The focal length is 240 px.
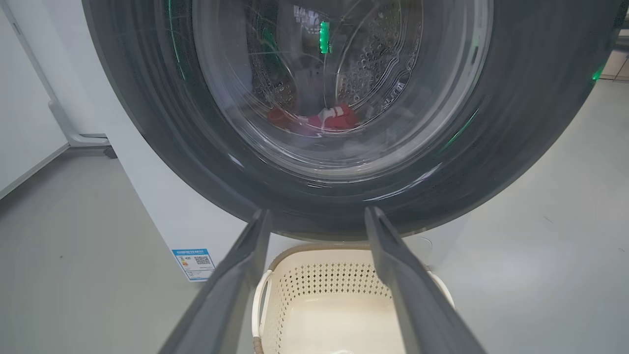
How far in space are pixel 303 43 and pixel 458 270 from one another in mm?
581

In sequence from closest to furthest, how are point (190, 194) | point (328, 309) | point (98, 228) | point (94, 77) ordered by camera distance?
point (94, 77) → point (190, 194) → point (328, 309) → point (98, 228)

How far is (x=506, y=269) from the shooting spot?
56.7 centimetres

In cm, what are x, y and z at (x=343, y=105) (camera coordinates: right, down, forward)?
(4.6, -13.7, 37.0)

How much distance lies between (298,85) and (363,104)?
102 millimetres

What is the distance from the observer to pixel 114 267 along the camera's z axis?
1.796ft

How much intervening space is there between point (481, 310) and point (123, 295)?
29.69 inches

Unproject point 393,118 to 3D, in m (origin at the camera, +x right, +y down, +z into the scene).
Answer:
(0.115, -0.110, 0.343)

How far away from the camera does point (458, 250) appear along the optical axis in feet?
1.997

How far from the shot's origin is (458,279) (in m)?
0.544

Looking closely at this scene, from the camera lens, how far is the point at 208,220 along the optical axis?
0.385 meters

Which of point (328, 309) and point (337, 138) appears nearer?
point (337, 138)

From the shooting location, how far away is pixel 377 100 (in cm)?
35.5

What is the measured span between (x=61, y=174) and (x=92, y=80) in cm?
90.4

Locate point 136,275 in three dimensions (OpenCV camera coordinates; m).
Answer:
(-0.402, 0.184, 0.532)

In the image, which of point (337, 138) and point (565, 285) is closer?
point (337, 138)

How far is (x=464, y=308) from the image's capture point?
1.607ft

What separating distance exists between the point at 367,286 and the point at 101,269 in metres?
0.609

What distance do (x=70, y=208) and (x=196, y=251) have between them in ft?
1.953

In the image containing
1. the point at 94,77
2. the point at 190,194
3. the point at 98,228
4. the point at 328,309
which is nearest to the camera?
the point at 94,77

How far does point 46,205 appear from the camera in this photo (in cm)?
70.9

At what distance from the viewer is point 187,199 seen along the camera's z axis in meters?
0.356
